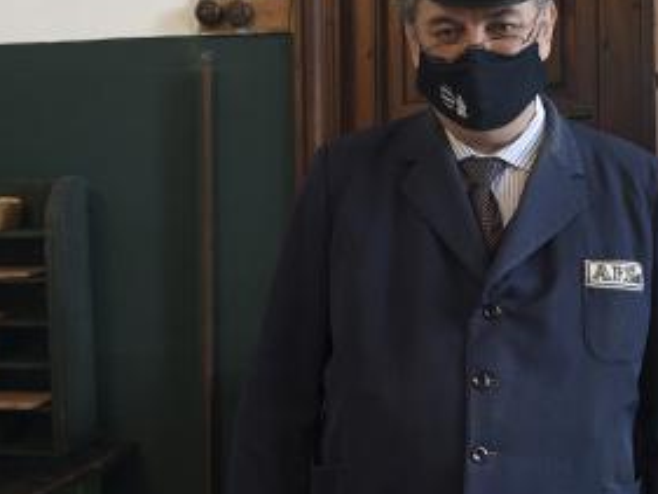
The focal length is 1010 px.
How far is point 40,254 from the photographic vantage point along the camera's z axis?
7.16 ft

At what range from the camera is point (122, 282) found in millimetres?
2240

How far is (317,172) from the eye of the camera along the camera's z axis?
1503mm

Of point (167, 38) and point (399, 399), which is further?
point (167, 38)

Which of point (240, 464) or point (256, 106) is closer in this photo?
point (240, 464)

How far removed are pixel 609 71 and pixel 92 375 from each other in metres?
1.25

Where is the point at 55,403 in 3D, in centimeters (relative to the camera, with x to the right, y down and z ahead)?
(-55, 32, 207)

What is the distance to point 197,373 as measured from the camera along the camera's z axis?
7.22ft

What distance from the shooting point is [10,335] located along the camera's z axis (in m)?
2.21

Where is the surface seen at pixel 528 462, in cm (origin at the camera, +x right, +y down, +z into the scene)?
(26, 28, 128)

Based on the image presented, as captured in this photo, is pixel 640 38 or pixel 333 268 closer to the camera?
pixel 333 268

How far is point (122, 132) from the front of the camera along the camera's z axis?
224cm

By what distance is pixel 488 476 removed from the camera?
1276 millimetres

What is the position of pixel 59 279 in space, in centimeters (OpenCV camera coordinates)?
(-53, 7, 207)

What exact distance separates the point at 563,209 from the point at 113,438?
50.5 inches

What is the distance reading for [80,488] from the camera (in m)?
2.07

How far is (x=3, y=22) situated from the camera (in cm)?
232

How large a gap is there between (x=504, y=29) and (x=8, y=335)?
4.42 ft

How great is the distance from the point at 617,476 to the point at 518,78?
54 cm

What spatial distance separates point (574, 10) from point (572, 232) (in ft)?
2.88

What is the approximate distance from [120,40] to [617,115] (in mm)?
1068
